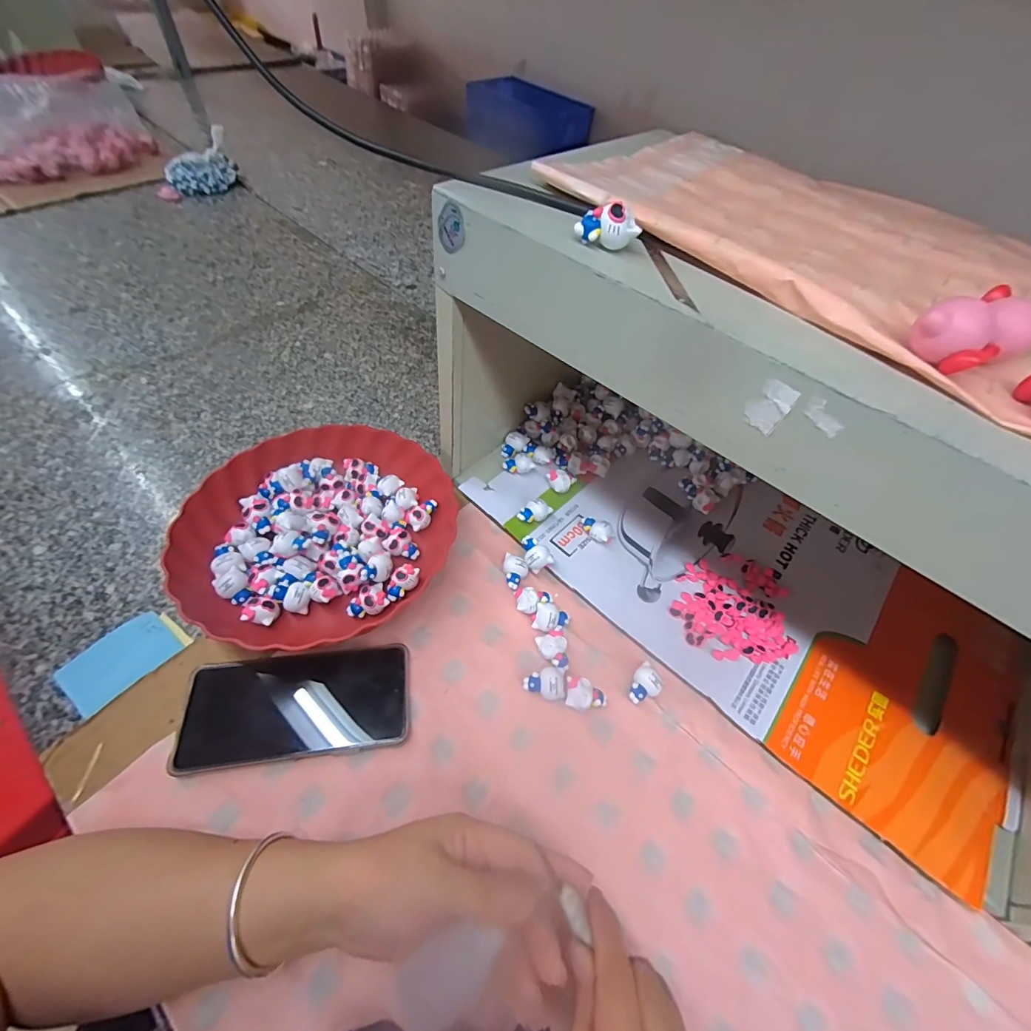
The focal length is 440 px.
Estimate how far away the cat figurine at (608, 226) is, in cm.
24.3
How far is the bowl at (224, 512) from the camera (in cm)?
43.1
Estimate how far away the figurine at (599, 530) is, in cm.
46.2
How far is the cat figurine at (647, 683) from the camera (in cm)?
38.1
